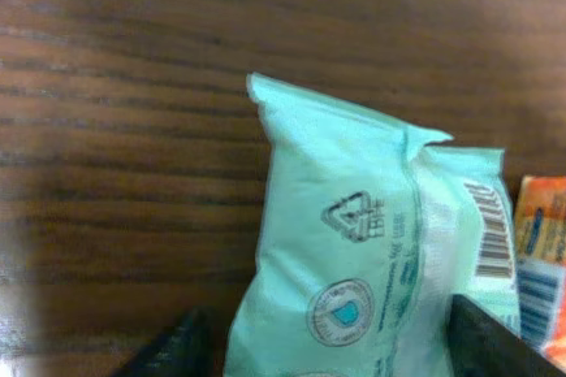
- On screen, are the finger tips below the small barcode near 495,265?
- Yep.
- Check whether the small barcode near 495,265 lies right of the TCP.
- yep
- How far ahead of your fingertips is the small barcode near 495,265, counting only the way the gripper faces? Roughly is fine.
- Around 1 cm to go.
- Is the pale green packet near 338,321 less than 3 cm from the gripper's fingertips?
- yep
